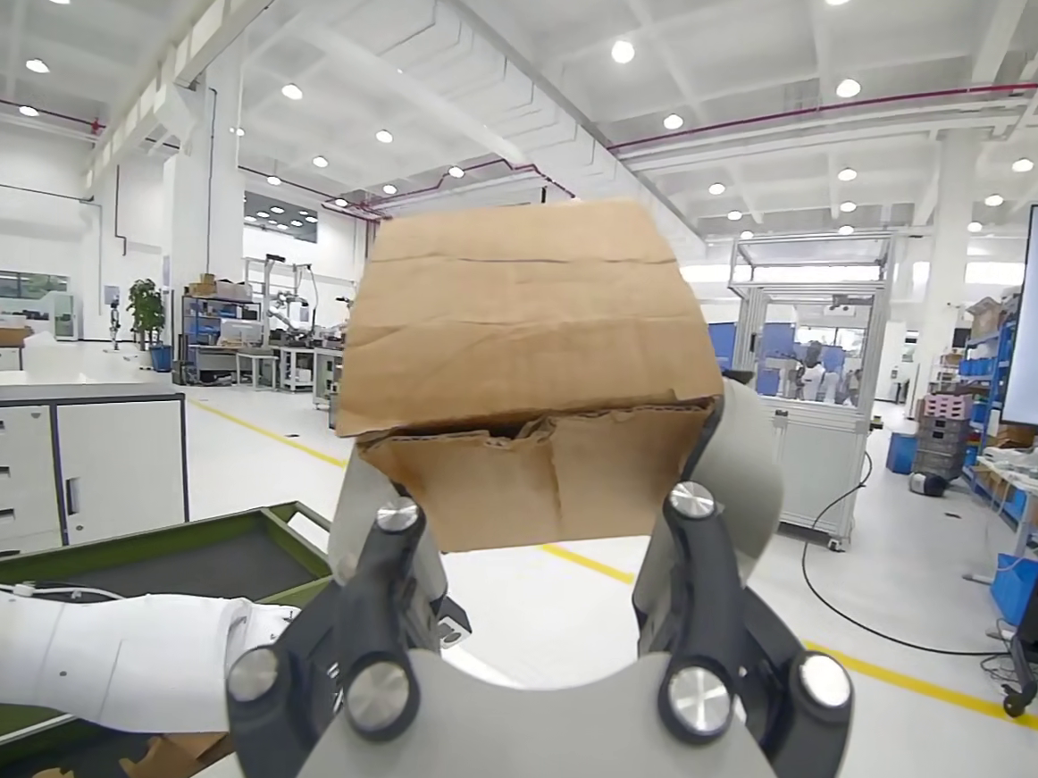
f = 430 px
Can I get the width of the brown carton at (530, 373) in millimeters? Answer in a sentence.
The span of the brown carton at (530, 373) from edge to edge is 83mm.
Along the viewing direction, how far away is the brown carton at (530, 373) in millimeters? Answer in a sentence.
The distance from the camera to the brown carton at (530, 373) is 95mm.
